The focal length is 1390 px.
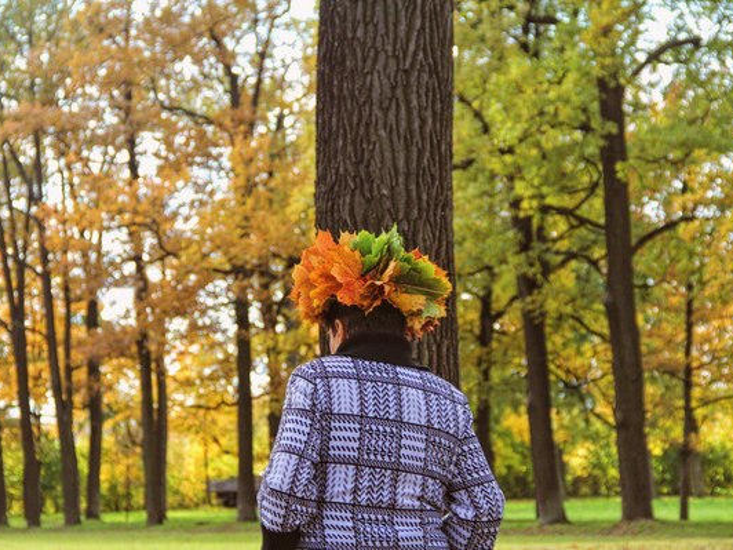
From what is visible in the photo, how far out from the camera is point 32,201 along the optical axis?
39.0 meters

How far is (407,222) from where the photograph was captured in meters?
6.64

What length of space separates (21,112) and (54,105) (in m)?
1.51

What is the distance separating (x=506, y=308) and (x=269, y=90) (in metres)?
8.12

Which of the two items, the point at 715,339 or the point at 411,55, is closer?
the point at 411,55

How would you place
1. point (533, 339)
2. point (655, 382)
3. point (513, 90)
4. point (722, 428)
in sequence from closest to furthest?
point (513, 90), point (533, 339), point (655, 382), point (722, 428)

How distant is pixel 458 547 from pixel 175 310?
27176 millimetres

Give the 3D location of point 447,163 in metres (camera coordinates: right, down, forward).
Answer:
(0.40, -0.55, 6.84)

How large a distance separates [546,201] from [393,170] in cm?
2193

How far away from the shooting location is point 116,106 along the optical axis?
34122mm

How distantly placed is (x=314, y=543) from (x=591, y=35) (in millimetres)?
20503

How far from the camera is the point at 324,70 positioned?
22.5 feet

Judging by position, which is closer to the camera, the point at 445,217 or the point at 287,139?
the point at 445,217

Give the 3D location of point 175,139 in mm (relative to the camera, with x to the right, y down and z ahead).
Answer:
(-4602, -3256, 33452)

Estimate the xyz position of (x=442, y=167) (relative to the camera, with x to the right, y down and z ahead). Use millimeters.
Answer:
(375, -526, 6809)

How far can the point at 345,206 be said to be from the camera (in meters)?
6.64

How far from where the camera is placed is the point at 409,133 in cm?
671

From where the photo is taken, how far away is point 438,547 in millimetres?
4542

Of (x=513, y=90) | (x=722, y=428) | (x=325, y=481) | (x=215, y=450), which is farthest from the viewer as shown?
(x=215, y=450)

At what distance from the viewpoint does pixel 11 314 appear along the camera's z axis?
3855 centimetres

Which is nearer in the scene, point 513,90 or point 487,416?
point 513,90

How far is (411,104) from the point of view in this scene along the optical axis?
6.74 metres

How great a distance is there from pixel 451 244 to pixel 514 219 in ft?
79.5
